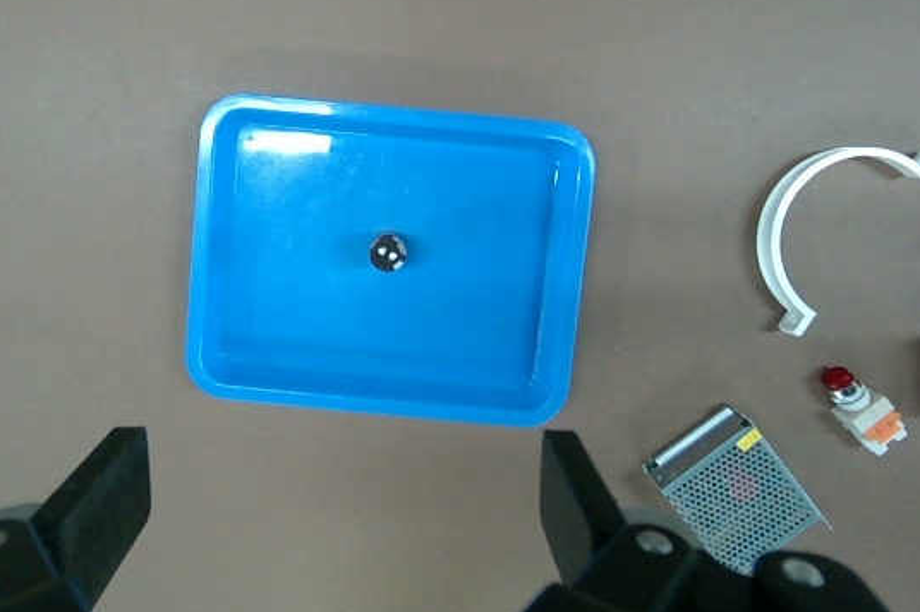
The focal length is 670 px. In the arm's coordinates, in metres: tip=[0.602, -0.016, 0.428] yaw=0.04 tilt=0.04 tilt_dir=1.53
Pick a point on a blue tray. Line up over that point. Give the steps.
Blue tray: at (309, 318)
Going straight down, the gripper lands at: (373, 267)
Offset right in the image ≈ -0.059 m
Offset up in the image ≈ -0.052 m
Image right, in the arm's axes = (cos(yaw), sin(yaw)) = (cos(0.04), sin(0.04)) = (0.999, 0.040)
Image up, in the arm's axes = (-sin(yaw), cos(yaw)) = (-0.040, 0.999)
Move = offset right × image right + offset up × image up = -0.059 × (0.999, 0.040) + (-0.052) × (-0.040, 0.999) = (-0.057, -0.054) m
Goal = tip + move = (0.602, -0.016) + (-0.057, -0.054) = (0.545, -0.070) m
Length of the move = √((-0.057)² + (-0.054)²) = 0.079 m
Lined up before the move (within 0.02 m)? 0.079 ≥ 0.02, so no
